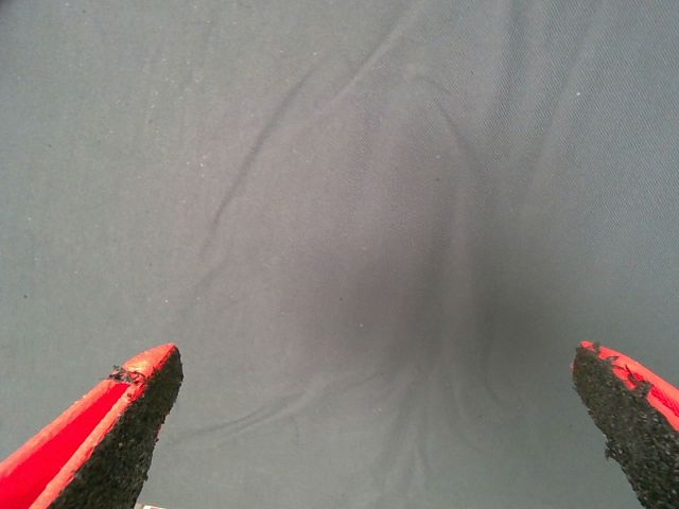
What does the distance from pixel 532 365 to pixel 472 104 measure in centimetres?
16.5

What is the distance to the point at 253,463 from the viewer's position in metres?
0.278

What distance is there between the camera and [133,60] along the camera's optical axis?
0.682 ft

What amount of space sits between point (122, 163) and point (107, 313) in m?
0.091

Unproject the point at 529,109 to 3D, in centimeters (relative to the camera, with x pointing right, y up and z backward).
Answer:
(9.9, 7.5, -21.8)

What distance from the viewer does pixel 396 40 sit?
0.209 m

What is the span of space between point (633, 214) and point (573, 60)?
9.5 cm

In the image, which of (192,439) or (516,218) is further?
(192,439)

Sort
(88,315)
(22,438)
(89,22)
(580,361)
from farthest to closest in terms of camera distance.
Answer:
(22,438) → (88,315) → (89,22) → (580,361)

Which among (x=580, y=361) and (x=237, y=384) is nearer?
(x=580, y=361)

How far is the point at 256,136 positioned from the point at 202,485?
24.1 cm

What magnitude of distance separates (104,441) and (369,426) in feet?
0.753

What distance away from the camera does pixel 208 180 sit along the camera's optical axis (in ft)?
0.738

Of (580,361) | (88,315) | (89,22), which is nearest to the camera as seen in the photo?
(580,361)

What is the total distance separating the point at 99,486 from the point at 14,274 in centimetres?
23.0

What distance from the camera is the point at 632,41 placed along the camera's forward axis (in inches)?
8.32

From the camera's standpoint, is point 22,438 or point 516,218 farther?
point 22,438

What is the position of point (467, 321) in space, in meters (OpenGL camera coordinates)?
(0.074, -0.045, -0.250)

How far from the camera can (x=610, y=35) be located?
21.0cm

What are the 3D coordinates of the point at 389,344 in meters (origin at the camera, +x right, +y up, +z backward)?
(0.027, -0.059, -0.254)

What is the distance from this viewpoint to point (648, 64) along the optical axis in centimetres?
21.4

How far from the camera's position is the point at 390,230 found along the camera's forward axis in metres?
0.235

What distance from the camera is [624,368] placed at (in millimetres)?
81
